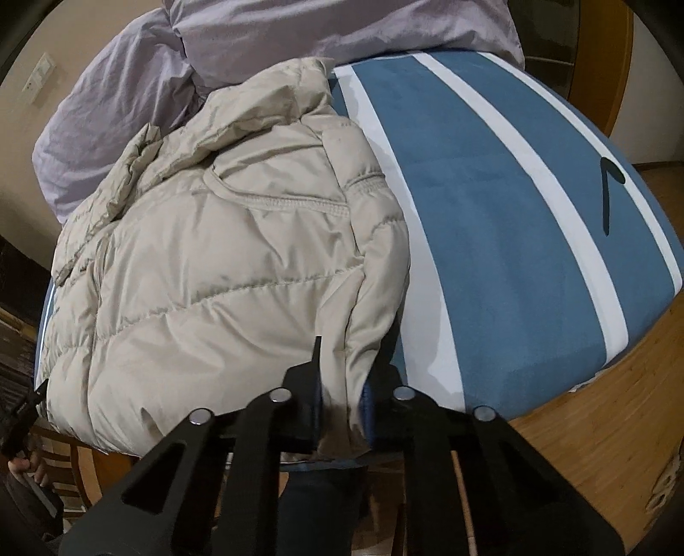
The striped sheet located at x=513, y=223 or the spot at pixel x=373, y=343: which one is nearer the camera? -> spot at pixel x=373, y=343
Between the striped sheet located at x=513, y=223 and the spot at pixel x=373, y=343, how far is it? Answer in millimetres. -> 126
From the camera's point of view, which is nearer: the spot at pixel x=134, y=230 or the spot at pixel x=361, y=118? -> spot at pixel x=134, y=230
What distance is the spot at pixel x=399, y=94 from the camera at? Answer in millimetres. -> 245
